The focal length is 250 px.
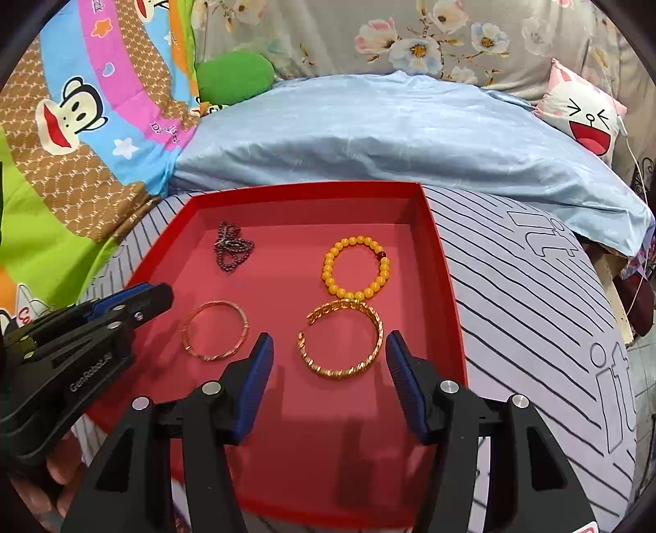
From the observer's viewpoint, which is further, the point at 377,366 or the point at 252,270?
the point at 252,270

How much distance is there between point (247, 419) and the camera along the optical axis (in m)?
0.072

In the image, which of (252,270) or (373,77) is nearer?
(252,270)

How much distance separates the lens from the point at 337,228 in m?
0.244

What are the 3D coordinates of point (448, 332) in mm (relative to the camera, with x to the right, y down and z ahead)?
(64, 31, 124)

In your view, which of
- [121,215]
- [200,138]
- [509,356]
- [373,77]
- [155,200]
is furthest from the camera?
[373,77]

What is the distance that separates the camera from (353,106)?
1.561 feet

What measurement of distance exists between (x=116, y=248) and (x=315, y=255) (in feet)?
1.186

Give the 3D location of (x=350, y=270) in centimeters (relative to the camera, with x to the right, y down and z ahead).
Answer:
(1.8, -0.4, 20.9)

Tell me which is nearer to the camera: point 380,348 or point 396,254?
point 380,348

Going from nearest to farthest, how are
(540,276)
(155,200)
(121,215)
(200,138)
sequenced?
(540,276)
(121,215)
(155,200)
(200,138)

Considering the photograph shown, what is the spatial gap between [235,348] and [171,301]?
5.7 cm

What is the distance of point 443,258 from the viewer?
5.64 inches

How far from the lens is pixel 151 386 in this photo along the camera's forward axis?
0.151 meters

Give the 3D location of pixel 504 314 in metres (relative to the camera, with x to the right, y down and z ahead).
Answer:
(0.136, 0.030, 0.162)

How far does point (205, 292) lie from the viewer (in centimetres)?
21.1

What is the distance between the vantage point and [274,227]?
257mm

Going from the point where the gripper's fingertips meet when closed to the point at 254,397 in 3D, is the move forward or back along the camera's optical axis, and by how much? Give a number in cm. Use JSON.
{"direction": "back", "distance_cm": 4.7}

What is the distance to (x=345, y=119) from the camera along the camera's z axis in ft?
1.319

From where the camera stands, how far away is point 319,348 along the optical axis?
0.166 metres

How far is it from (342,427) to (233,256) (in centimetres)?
17.7

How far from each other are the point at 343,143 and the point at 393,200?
0.604 feet

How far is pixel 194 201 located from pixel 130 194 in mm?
224

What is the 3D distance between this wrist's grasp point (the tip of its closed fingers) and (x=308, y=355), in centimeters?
4.1

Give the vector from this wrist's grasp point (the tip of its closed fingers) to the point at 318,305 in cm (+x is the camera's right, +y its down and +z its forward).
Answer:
(-0.9, -1.4, 6.1)

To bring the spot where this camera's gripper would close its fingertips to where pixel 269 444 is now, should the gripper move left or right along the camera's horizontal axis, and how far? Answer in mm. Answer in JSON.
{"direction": "left", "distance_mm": 37}

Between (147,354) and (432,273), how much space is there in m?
0.238
